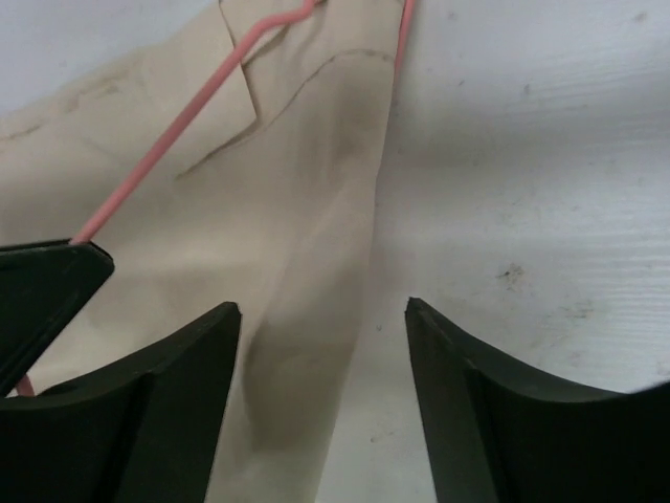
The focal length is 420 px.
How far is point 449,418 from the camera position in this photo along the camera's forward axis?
0.304 ft

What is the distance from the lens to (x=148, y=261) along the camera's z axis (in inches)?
10.10

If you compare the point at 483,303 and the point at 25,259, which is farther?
the point at 483,303

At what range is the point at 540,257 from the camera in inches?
7.08

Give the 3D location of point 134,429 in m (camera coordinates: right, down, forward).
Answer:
(-0.036, 0.031, 0.072)

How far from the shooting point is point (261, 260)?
0.732ft

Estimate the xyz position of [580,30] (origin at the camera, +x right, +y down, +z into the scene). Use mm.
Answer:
(98, -90, 165)

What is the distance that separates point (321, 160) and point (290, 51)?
54 millimetres

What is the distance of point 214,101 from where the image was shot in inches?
8.34

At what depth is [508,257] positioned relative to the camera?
18.6 cm

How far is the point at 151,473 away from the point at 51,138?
274mm

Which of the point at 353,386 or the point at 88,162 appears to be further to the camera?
the point at 88,162

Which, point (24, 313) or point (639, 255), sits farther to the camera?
point (639, 255)

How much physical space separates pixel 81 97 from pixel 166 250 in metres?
0.12

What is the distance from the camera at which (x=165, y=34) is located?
0.27 meters

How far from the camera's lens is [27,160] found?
281 millimetres

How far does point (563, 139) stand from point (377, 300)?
11.2 cm
